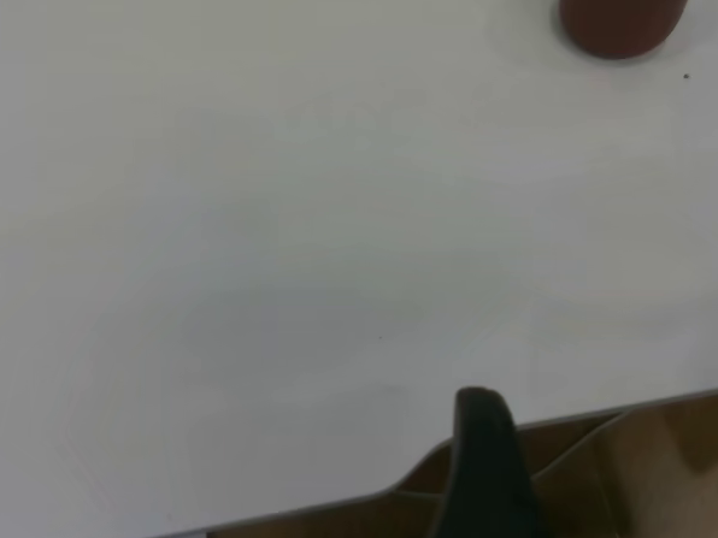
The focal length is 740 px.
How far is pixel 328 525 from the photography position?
4.137 feet

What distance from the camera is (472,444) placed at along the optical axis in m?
0.11

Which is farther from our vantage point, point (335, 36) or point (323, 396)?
point (335, 36)

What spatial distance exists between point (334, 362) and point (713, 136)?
332 mm

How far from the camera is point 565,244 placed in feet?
1.69

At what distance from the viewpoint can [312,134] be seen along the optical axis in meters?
0.56

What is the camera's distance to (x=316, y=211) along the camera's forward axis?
0.53 metres

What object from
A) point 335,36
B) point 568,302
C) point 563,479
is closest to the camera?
point 568,302

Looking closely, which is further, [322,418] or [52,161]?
[52,161]

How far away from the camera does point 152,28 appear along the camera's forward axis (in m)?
0.60

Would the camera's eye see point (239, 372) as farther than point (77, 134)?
No

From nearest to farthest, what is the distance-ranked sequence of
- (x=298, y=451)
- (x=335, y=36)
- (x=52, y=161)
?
1. (x=298, y=451)
2. (x=52, y=161)
3. (x=335, y=36)

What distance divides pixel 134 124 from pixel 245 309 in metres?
0.18

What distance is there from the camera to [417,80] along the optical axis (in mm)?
580

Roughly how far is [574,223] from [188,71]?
31.7 centimetres

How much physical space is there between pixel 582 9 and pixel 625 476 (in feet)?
3.37

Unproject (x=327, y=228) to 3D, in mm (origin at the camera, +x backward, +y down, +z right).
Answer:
(-521, -29, -23)

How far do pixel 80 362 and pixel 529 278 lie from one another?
30.1 cm

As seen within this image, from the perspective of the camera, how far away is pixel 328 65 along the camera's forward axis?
587 mm

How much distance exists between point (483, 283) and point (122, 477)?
26.0 centimetres

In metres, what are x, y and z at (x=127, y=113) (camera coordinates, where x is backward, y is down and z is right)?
(-0.564, -0.118, -0.176)

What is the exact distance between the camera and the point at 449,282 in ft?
1.65

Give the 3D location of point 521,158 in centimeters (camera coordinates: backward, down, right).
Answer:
(-54.7, -8.2, 12.0)
